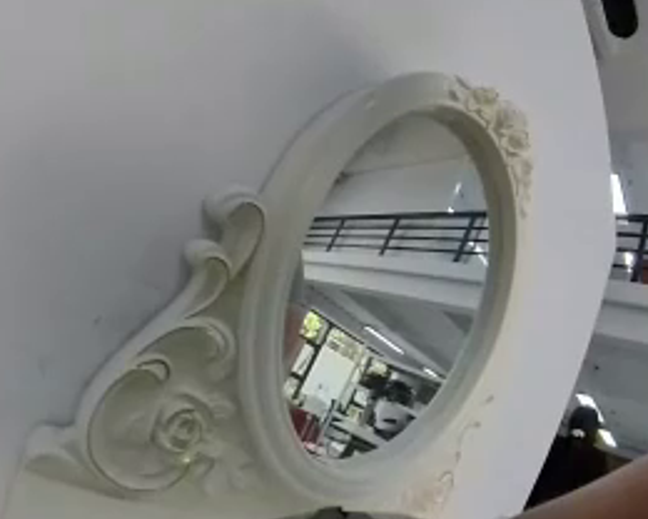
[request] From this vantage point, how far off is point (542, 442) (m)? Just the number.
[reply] 0.984
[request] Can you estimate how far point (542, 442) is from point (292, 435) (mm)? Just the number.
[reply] 993
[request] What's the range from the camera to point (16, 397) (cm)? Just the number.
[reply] 27.8
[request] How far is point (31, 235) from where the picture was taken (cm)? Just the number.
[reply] 29.4
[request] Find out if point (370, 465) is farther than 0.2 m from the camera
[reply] yes
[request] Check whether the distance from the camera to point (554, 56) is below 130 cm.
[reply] yes
